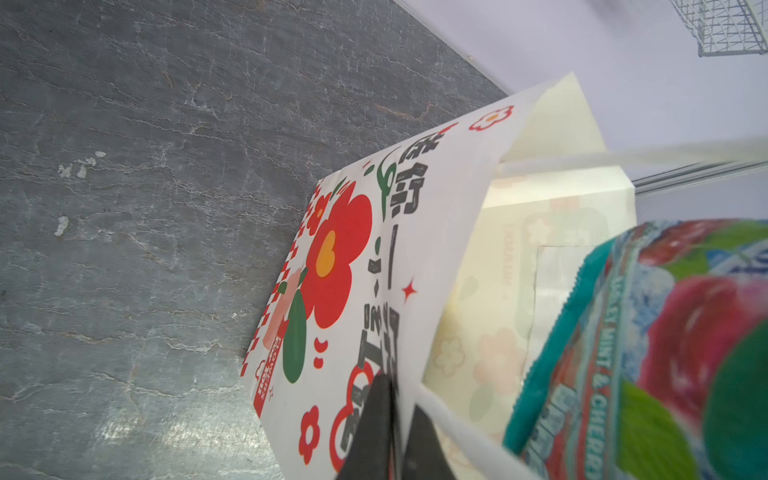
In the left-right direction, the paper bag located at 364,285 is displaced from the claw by 1.1 centimeters left.
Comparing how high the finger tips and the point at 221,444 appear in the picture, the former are higher.
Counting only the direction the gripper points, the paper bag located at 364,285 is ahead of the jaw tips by 5.3 centimeters.
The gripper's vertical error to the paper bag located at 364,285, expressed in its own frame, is 0.4 centimeters up.
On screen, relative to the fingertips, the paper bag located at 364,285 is higher.
